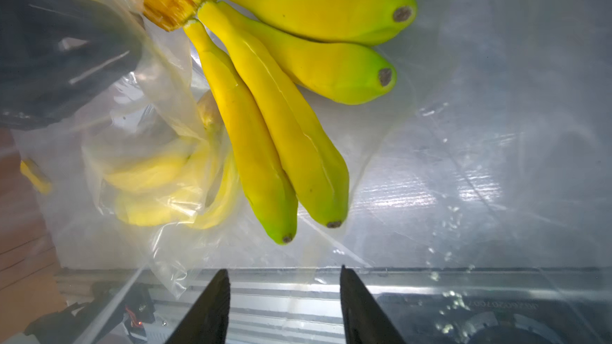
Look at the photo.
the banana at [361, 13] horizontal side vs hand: right
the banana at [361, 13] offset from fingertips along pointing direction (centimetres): 8.9
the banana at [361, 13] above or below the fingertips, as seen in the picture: above
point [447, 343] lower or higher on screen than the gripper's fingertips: lower
